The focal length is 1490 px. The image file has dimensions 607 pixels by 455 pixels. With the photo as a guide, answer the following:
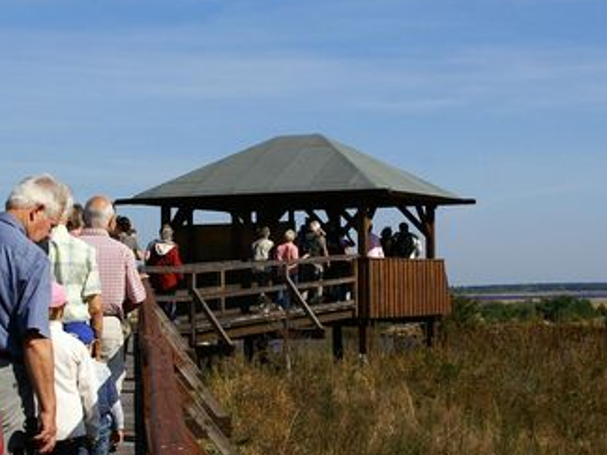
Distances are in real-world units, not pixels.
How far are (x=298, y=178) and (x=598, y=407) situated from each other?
8.72 metres

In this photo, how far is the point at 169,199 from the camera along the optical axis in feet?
91.3

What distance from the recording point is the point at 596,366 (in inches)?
888

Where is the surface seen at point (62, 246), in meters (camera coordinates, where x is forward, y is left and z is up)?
(7.72, 1.24, -0.10)

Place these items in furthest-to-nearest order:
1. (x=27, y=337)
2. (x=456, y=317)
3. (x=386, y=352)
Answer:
(x=456, y=317), (x=386, y=352), (x=27, y=337)

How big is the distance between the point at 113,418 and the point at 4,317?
330 centimetres

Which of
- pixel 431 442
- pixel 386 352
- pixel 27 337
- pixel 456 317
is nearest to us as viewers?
pixel 27 337

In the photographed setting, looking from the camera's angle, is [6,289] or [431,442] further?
[431,442]

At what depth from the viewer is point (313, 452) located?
44.4ft

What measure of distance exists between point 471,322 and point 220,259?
5.44 meters

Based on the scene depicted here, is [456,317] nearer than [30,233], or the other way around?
[30,233]

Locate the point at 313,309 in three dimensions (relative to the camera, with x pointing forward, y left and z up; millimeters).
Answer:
(23877, -166, -1326)

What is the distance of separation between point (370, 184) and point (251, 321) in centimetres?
498

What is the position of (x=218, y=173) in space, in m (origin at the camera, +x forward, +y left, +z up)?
(28.57, 1.63, 1.04)

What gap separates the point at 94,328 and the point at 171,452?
3.60 m

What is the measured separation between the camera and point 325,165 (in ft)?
90.3

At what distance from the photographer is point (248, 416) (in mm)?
15046

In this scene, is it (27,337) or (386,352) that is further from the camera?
(386,352)

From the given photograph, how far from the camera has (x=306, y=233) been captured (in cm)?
2575

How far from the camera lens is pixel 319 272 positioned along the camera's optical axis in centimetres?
2530

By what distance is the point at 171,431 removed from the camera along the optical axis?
193 inches

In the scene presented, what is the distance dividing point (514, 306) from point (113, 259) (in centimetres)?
5432

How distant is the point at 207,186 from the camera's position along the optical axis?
91.1 ft
